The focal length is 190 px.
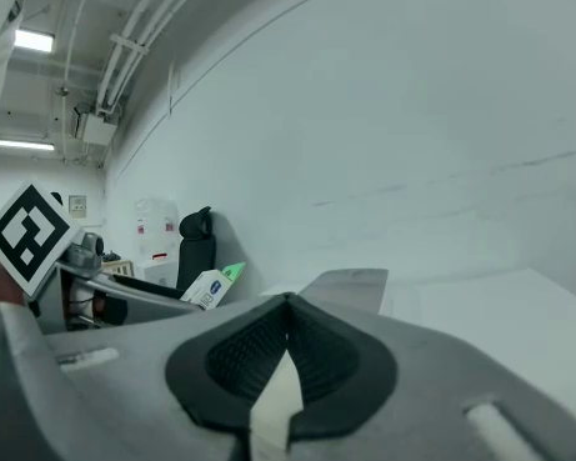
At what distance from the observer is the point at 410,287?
0.516 metres

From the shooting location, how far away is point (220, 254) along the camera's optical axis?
103.4 centimetres

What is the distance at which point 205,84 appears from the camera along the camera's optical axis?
3.263 feet

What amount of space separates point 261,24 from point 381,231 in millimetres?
1282

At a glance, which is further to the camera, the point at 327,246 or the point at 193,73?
the point at 193,73

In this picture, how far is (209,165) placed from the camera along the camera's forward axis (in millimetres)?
1014

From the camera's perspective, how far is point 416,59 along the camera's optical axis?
40.1 centimetres

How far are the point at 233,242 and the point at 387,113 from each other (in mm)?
891

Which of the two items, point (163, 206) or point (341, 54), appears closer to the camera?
point (341, 54)

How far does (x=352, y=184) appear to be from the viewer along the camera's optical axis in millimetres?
605

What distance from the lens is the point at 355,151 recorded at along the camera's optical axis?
0.583 meters

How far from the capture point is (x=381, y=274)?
1.560ft

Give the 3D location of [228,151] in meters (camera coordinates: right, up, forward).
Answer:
(-0.322, 0.411, 0.916)

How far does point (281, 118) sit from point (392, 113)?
0.450m

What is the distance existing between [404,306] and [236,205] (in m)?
0.800

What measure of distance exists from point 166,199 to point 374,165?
4.632 ft

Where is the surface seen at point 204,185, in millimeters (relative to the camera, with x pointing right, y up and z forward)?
(-508, 261, 1060)

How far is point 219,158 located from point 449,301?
1.132 meters

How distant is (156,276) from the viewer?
1135 mm

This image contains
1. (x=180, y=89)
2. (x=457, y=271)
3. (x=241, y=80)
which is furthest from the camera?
(x=180, y=89)

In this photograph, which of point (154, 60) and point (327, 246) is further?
point (154, 60)

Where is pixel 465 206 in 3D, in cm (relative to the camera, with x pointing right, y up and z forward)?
(51.4, 4.9, 42.5)

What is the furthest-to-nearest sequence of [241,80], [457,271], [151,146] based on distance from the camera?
[151,146]
[241,80]
[457,271]
